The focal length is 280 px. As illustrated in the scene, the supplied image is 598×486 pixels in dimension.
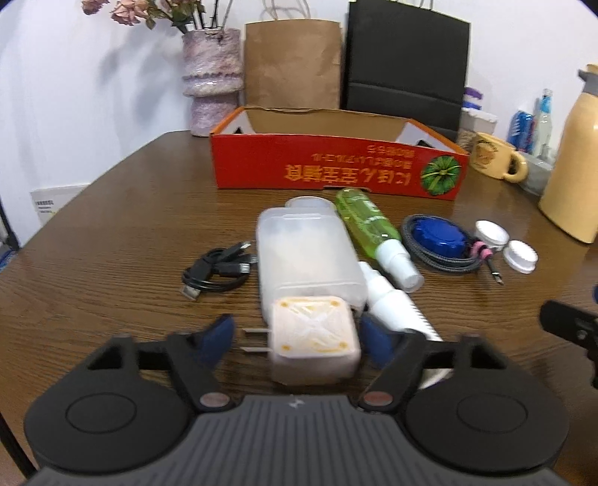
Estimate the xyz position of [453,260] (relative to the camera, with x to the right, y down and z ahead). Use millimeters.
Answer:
(134, 9, 213)

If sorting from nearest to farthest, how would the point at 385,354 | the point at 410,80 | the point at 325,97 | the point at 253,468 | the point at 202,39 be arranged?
1. the point at 253,468
2. the point at 385,354
3. the point at 202,39
4. the point at 410,80
5. the point at 325,97

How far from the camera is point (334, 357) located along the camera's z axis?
0.12m

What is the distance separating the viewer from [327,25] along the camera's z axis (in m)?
0.44

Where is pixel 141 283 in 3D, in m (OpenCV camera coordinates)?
(-0.126, 0.027, 0.199)

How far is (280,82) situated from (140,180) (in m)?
0.35

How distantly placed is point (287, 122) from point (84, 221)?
38.8 centimetres

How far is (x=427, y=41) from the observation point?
395 mm

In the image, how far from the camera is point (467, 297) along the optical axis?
19.9cm

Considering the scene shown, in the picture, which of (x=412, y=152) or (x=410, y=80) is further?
(x=410, y=80)

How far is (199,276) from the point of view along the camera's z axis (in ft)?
0.62

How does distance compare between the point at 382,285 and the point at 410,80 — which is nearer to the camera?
the point at 382,285

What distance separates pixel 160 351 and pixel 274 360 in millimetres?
58

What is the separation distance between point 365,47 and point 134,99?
23.46 inches

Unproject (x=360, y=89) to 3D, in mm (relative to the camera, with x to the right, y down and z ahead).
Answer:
(123, -313, 474)

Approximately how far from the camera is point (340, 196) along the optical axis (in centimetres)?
27.4

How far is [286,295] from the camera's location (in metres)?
0.15

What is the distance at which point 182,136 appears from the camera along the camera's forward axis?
565 millimetres

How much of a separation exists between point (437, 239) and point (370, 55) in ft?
1.36

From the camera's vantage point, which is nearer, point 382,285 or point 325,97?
point 382,285

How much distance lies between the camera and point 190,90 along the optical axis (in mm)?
470

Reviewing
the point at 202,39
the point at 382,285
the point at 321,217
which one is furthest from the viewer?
the point at 202,39

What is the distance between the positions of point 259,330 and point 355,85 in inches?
19.57
